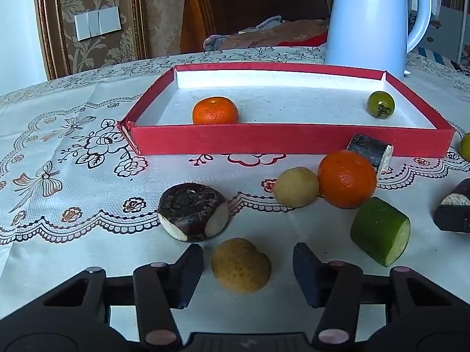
Q: Were both items moved onto the same ray from the camera without changing their distances, which would be the occluded one, the small tan fruit located at column 241, row 265 or the green tomato located at column 381, row 104?
A: the green tomato
Q: If a sideways scanning beam hits the green tomato located at column 381, row 104 after the small tan fruit located at column 241, row 265, is it travelling toward the right or left?
A: right
Q: From the camera, which is not to the left of the other, the small tan fruit located at column 241, row 265 or the green tomato located at column 381, row 104?
A: the green tomato
Q: Towing the green tomato located at column 381, row 104 and the small tan fruit located at column 241, row 265 away from the lens together, is the small tan fruit located at column 241, row 265 the trailing one?
A: yes
